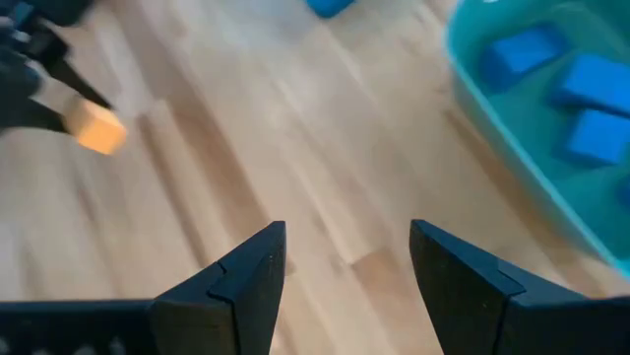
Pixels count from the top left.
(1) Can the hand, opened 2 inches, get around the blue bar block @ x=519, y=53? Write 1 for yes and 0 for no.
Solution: 1
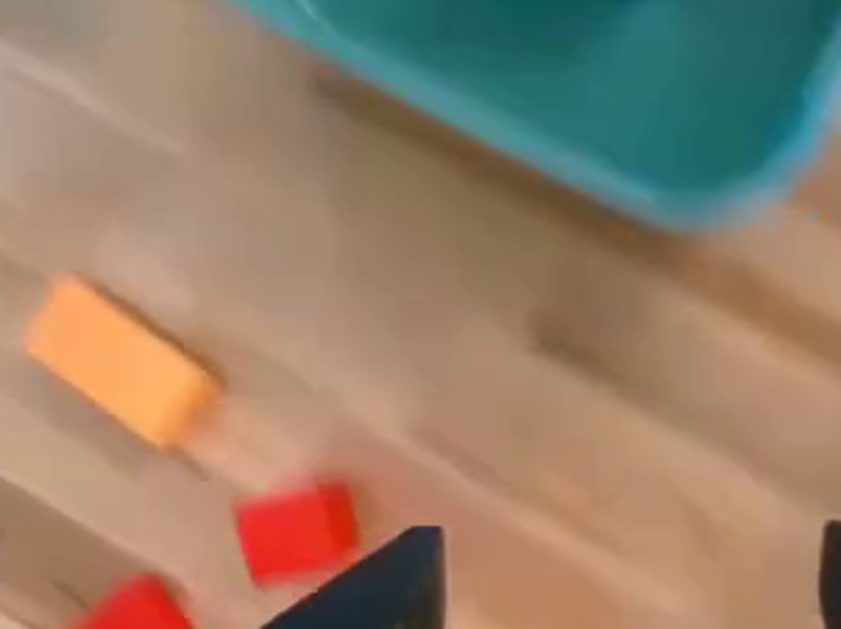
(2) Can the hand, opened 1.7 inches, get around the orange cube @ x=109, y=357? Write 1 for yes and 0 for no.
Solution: 1
